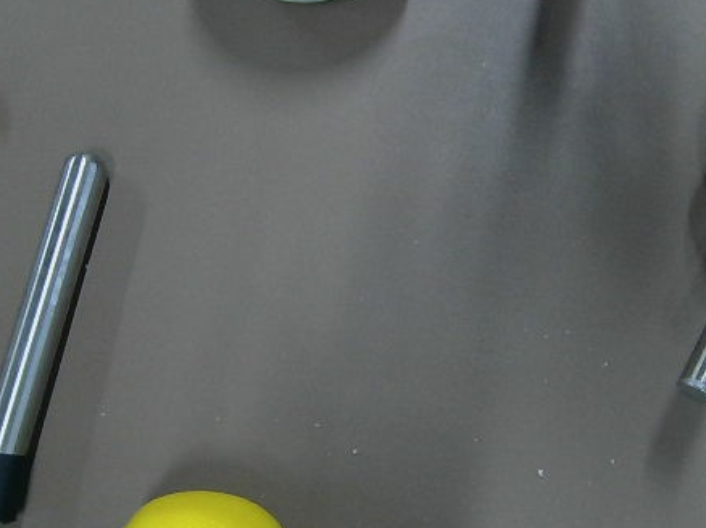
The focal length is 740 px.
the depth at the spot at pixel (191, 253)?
43.3 cm.
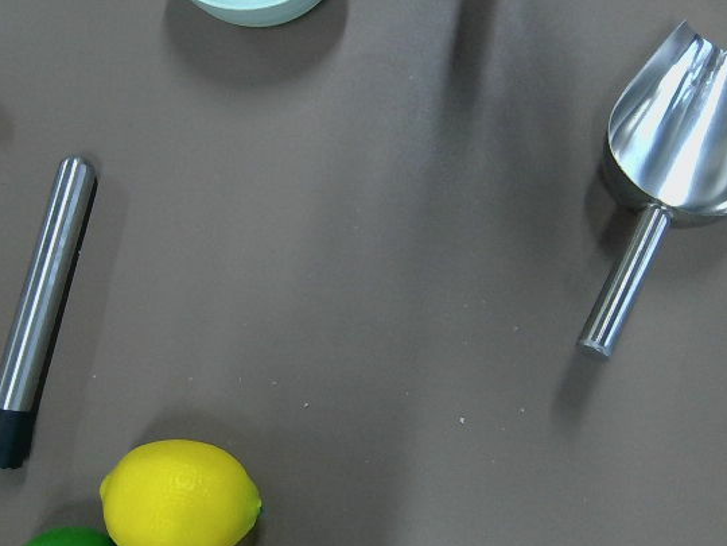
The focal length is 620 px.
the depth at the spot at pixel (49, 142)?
44.0 cm.
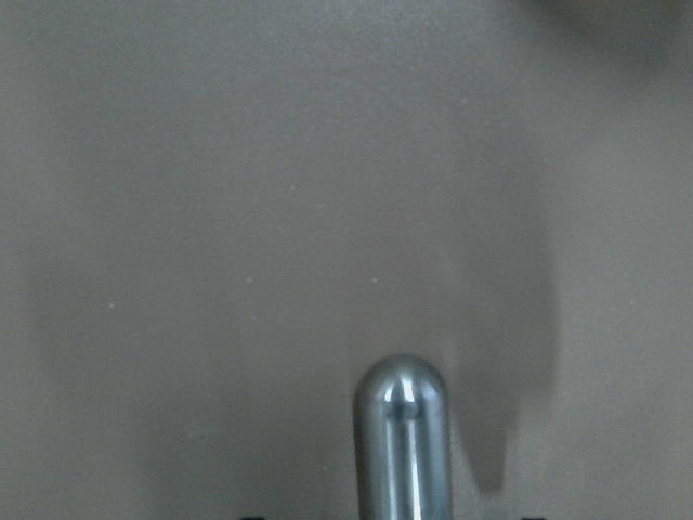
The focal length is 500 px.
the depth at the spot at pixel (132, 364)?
14.7 cm.
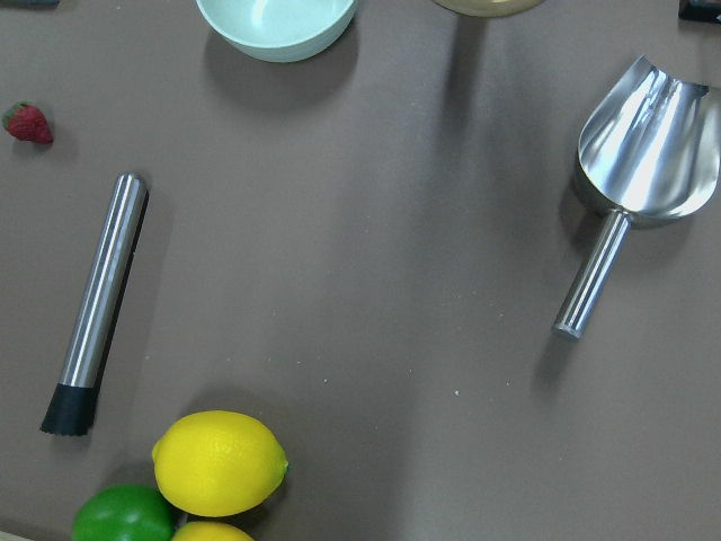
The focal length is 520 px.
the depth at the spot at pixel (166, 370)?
40.3 cm.
